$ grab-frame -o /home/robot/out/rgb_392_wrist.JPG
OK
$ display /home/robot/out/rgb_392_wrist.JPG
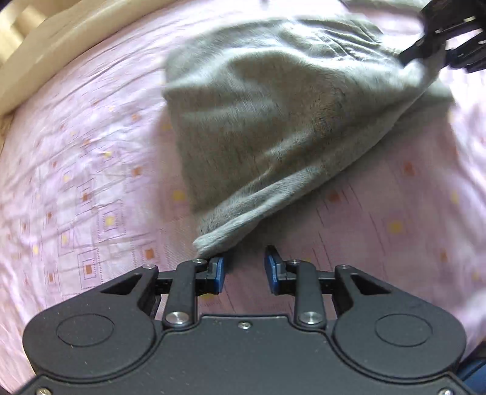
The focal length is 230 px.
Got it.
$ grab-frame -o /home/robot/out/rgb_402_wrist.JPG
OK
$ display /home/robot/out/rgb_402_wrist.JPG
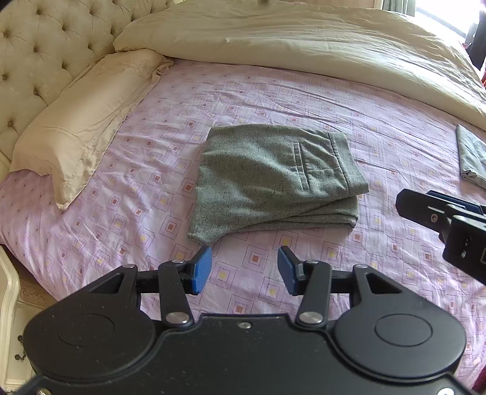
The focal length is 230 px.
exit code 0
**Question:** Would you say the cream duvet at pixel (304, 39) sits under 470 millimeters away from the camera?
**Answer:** No

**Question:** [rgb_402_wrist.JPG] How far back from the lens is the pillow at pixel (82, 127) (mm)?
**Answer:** 496

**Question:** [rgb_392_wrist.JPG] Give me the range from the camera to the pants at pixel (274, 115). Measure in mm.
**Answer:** 156

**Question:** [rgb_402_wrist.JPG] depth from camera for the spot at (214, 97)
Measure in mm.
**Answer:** 603

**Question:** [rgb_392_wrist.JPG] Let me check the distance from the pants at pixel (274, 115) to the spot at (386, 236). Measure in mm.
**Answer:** 125

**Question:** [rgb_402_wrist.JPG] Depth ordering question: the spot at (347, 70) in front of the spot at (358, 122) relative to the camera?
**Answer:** No

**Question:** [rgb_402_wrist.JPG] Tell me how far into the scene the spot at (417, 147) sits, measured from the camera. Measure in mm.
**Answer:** 457

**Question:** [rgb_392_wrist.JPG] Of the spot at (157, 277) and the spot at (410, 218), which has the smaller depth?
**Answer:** spot at (157, 277)

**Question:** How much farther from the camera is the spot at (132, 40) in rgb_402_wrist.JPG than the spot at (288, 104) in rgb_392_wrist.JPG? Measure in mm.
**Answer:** 533

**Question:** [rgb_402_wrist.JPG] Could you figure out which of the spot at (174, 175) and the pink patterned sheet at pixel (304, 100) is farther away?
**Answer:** pink patterned sheet at pixel (304, 100)

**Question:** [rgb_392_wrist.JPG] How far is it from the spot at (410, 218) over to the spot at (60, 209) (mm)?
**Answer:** 383

